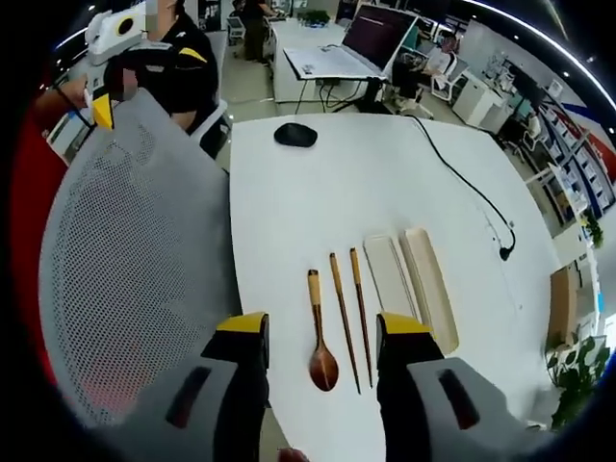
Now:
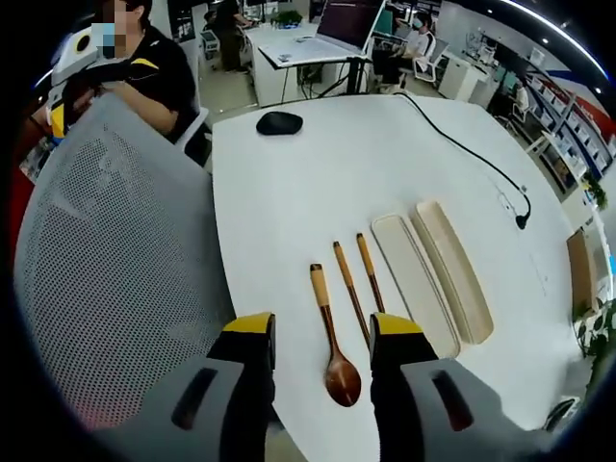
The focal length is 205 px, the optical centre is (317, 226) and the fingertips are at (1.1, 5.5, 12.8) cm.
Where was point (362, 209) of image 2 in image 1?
[357, 226]
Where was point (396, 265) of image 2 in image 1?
[380, 279]
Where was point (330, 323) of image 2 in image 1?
[319, 319]
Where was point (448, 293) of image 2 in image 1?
[421, 309]
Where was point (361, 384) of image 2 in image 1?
[338, 372]
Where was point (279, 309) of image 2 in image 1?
[275, 304]
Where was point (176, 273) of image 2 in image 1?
[189, 263]
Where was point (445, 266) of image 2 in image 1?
[422, 286]
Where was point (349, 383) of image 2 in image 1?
[329, 371]
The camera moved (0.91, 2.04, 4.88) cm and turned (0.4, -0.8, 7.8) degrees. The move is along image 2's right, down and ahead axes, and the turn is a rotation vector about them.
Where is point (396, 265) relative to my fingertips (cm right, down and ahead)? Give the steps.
Same point in image 1: (380, 279)
Lens distortion: small
Without the rotation = (380, 279) rotated by (-0.4, 0.8, -7.8) degrees = (390, 271)
Disparity in x = 390 - 396 = -6 px, too small to triangulate
Depth ≈ 26.3 cm
Right of the camera ≈ 10.7 cm
Down from the camera ≈ 5.4 cm
From the fingertips = (right, down, depth) - fingertips = (10.7, 5.4, 26.3) - (1.1, 5.5, 12.8) = (9.6, -0.1, 13.5) cm
If I closed now, would that point be between the fingertips? no
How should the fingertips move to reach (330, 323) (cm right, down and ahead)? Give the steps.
Same point in image 1: (319, 319)
Lens distortion: small
Without the rotation = (319, 319) rotated by (-0.4, 0.8, -7.8) degrees = (335, 319)
Disparity in x = 335 - 330 = 5 px, too small to triangulate
Depth ≈ 22.1 cm
Right of the camera ≈ 1.5 cm
Down from the camera ≈ 11.4 cm
From the fingertips = (right, down, depth) - fingertips = (1.5, 11.4, 22.1) - (1.1, 5.5, 12.8) = (0.4, 5.9, 9.3) cm
If I closed now, would that point be between the fingertips? no
